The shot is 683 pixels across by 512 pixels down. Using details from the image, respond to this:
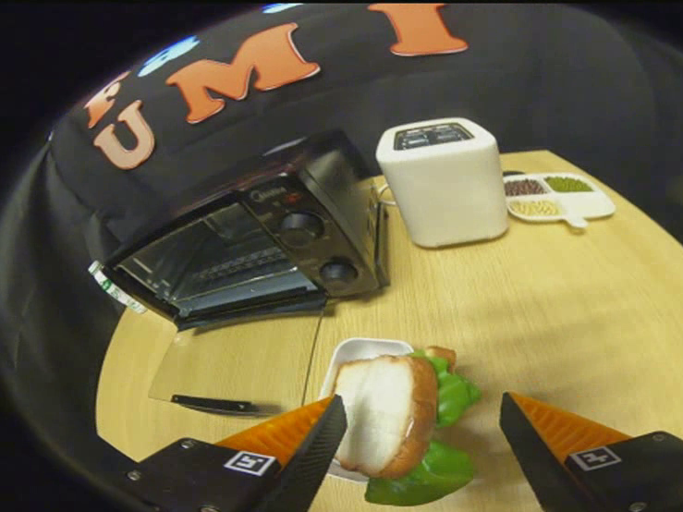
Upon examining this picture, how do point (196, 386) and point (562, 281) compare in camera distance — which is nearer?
point (562, 281)

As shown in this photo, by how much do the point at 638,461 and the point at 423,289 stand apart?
0.896 ft

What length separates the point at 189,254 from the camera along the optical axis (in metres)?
0.485

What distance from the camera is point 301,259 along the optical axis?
0.976 feet

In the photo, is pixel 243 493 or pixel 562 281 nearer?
pixel 243 493

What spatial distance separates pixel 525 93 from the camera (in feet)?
1.712

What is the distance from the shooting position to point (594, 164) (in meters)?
0.588

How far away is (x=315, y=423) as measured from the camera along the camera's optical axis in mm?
107

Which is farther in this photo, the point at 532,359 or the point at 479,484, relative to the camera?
the point at 532,359

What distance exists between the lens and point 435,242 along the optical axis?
1.106ft

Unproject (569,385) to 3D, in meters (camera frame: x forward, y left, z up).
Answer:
(0.161, -0.170, -0.112)

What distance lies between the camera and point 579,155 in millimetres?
587

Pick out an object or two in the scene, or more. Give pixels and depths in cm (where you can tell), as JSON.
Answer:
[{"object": "table", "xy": [608, 323], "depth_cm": 18.2}, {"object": "small white dish", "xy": [357, 353]}]

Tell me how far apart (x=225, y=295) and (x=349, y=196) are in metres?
0.242

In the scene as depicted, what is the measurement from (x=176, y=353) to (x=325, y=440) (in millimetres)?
449

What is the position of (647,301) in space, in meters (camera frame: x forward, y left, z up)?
(0.174, -0.285, -0.038)

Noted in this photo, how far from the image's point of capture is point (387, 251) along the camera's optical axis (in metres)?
0.373

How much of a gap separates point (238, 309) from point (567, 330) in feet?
1.265
